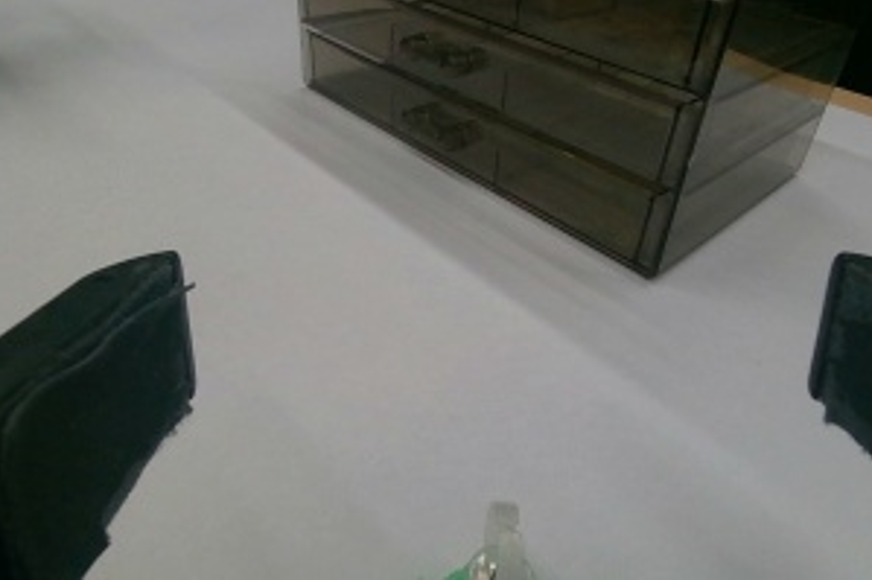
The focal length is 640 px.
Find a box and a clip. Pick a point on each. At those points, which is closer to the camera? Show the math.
Box: pixel (558, 56), depth ≈ 22.7 cm
Clip: pixel (491, 552), depth ≈ 14.1 cm
Depths: 14.1 < 22.7
Answer: clip
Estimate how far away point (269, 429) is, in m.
0.167
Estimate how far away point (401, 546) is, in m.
0.141
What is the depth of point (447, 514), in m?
0.149
